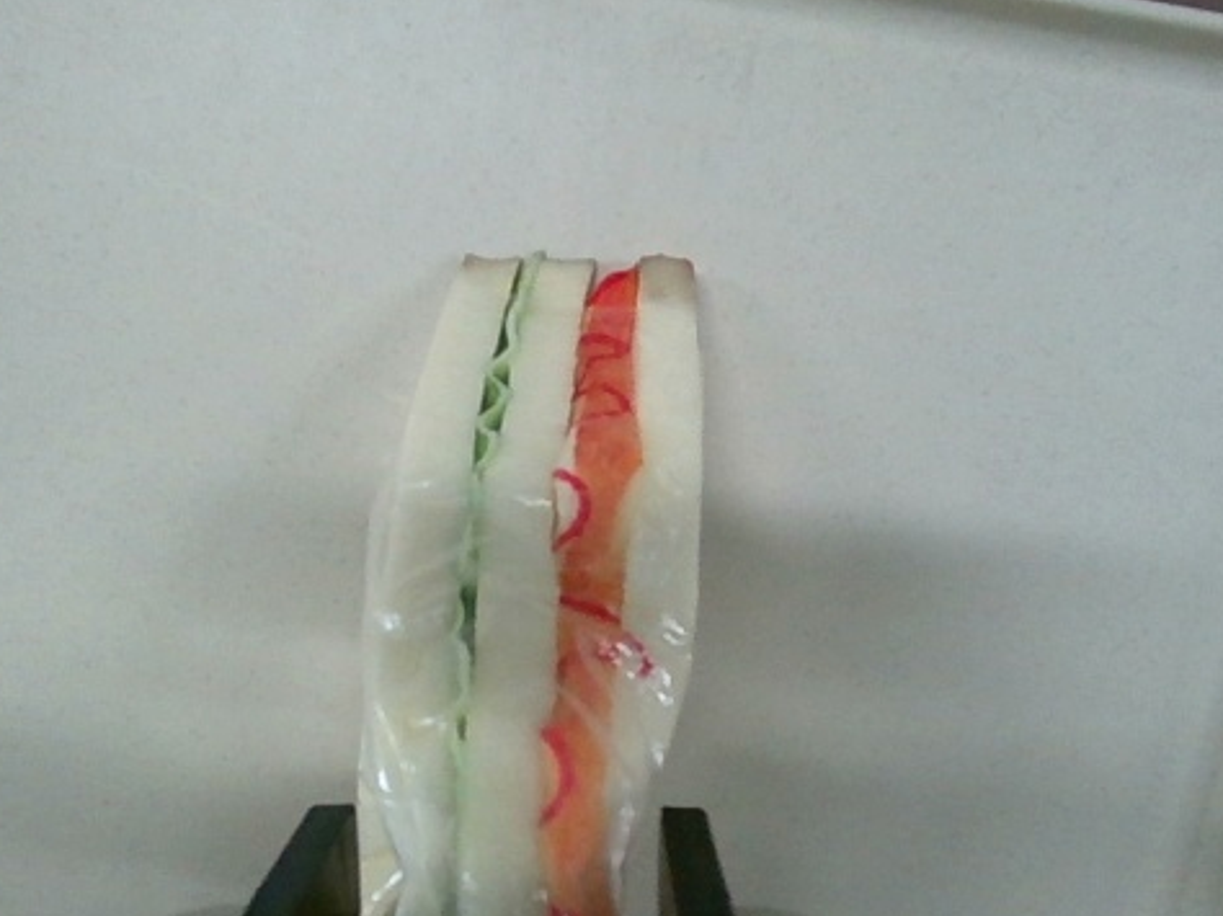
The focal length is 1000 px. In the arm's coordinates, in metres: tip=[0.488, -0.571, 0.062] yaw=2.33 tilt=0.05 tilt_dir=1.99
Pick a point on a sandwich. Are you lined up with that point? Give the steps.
Sandwich: pixel (532, 697)
Spot straight below the gripper: (513, 852)
Offset right in the picture: about 0.003 m
Offset up in the picture: about 0.031 m
Picture right, in the arm's axes = (cos(yaw), sin(yaw)) = (cos(2.33), sin(2.33)) = (-0.688, 0.725)
Picture up, in the arm's axes = (-sin(yaw), cos(yaw)) = (-0.725, -0.688)
Move = offset right * picture right + offset up * picture up = 0.003 * (-0.688, 0.725) + 0.031 * (-0.725, -0.688) = (-0.025, -0.019) m
Target = tip + move = (0.488, -0.571) + (-0.025, -0.019) = (0.463, -0.590) m
Distance to move = sqrt((-0.025)^2 + (-0.019)^2) = 0.031 m
Lined up (within 0.02 m)? 0.031 >= 0.02, so no
